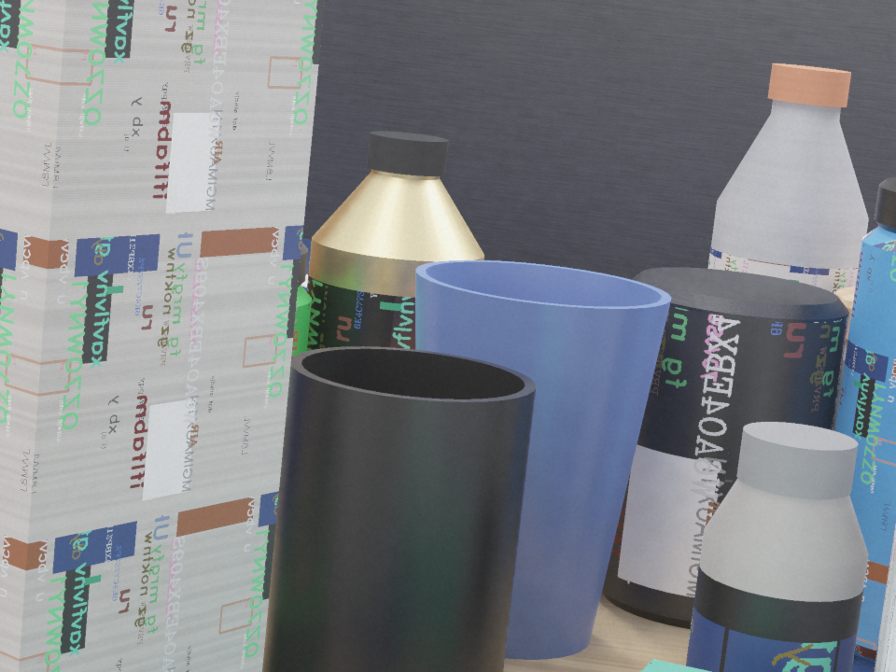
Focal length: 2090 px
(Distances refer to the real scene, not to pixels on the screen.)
Between the spot at column 303, row 269 and the spot at column 890, row 98, how far is it? Answer: Around 673 millimetres.
How far is it from the spot at column 590, row 460 over to the spot at column 310, row 643? Answer: roughly 116 millimetres
Compare the depth of the spot at column 465, row 140 and the mug located at column 397, row 512; which is closer to the camera? Answer: The mug located at column 397, row 512 is closer to the camera.
Find the depth of the bottle located at column 782, row 558. Answer: That's 533 millimetres.
I need to know which of the spot at column 590, row 460 and the spot at column 195, row 320 is farther from the camera. Answer: My answer is the spot at column 590, row 460.
